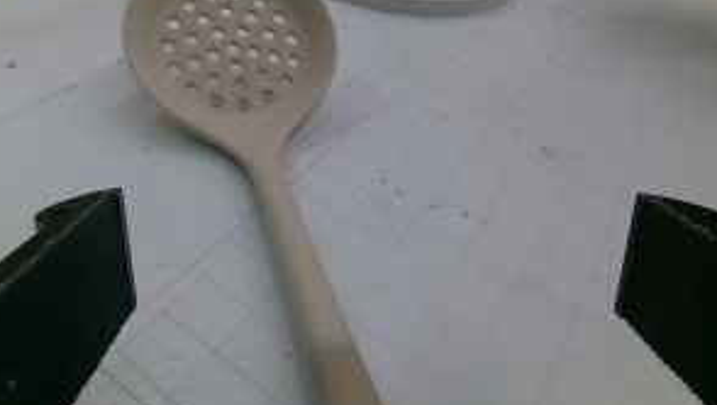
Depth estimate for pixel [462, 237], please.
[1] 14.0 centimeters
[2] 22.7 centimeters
[2] 22.7 centimeters

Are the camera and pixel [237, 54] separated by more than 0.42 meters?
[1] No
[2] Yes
[1] No

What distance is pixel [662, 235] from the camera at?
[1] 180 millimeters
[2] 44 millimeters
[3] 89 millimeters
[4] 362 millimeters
[3] 89 millimeters

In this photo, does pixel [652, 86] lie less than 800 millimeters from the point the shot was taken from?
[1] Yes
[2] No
[1] Yes

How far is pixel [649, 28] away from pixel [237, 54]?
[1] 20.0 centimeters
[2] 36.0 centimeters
[2] 36.0 centimeters

